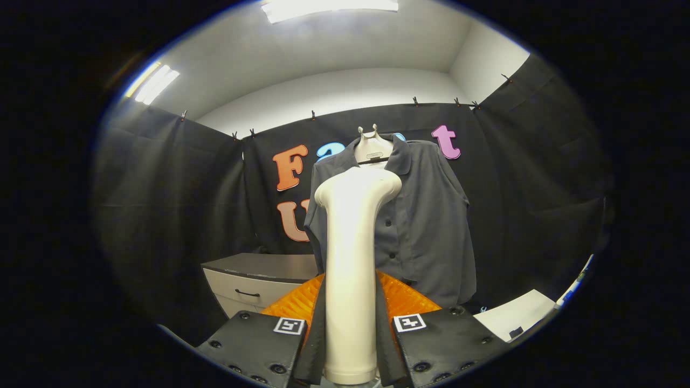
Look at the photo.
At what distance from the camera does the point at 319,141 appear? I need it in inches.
46.6
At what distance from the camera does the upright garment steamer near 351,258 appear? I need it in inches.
4.3
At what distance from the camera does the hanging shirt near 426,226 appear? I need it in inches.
16.7
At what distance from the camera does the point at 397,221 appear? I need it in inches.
17.5
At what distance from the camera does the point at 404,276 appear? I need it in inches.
16.1
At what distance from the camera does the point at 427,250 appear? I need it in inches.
16.3
